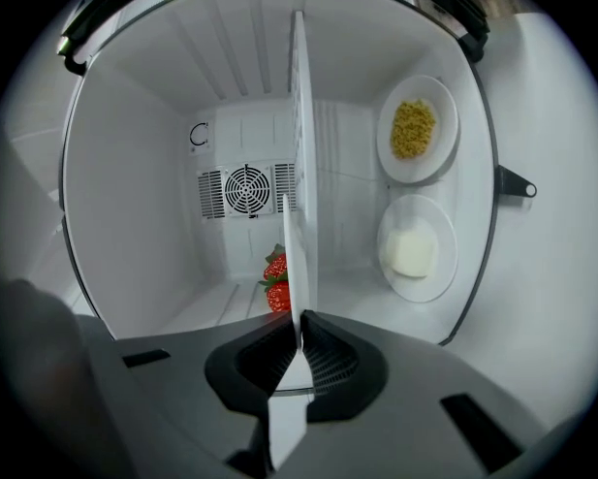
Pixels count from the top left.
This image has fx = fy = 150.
I'm checking: the spot at (x=323, y=279) further than 40 cm from the camera? no
which is deeper the pale block at pixel (x=418, y=249) or the spot at (x=309, y=353) the pale block at pixel (x=418, y=249)
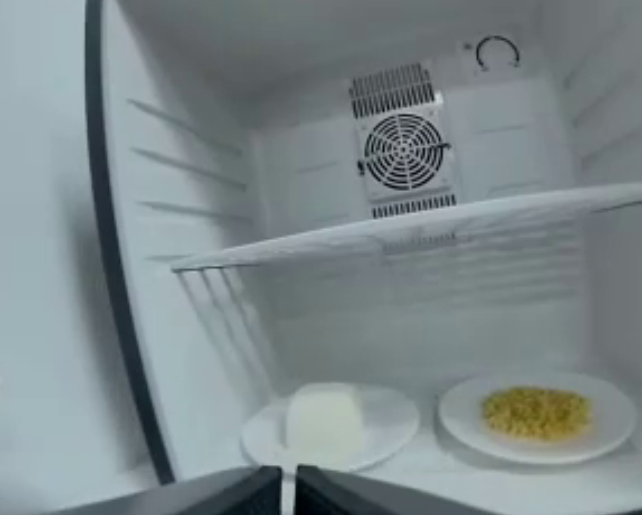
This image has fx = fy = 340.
I'm checking: the spot at (x=499, y=233) further than 49 cm from the camera? no
which is deeper the spot at (x=484, y=328) or the spot at (x=177, y=225) the spot at (x=484, y=328)
